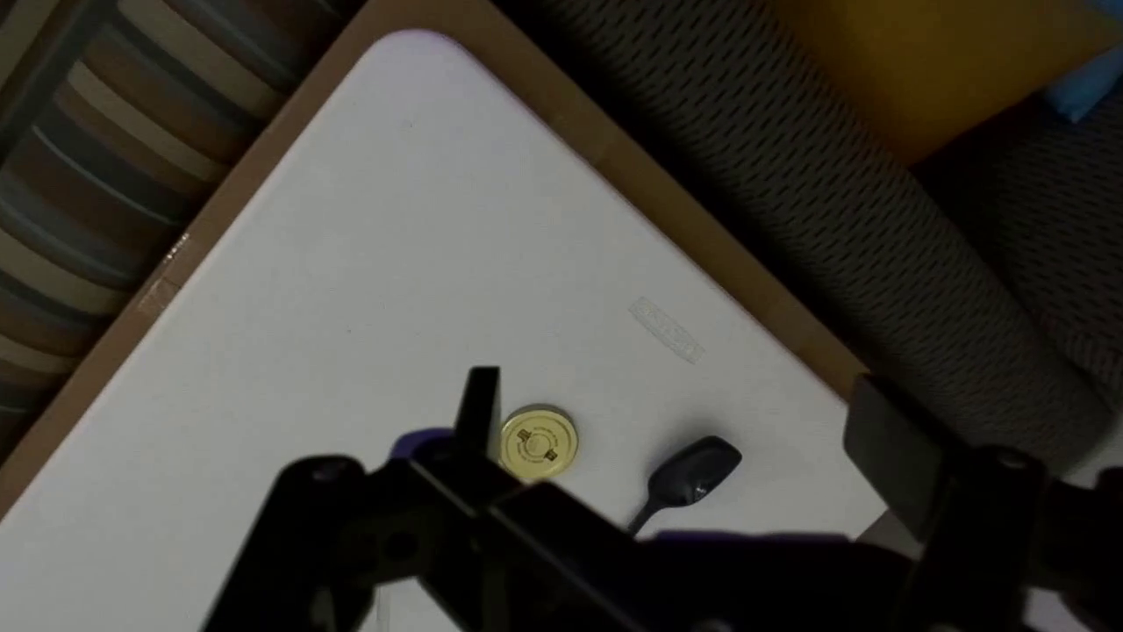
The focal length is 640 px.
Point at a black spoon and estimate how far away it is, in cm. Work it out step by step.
Position in the image: (699, 466)
Edges: (635, 516), (730, 445)
Apparent span = √((730 - 635)² + (516 - 445)²) = 119 px
Real span ≈ 10.8 cm
Distance from the camera = focal length · real span / apparent span = 640 · 10.8 / 119 = 58.1 cm
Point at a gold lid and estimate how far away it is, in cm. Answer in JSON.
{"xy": [540, 435], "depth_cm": 53.2}
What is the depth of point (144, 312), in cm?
47.4
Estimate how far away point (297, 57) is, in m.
0.48
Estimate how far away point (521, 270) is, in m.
0.49
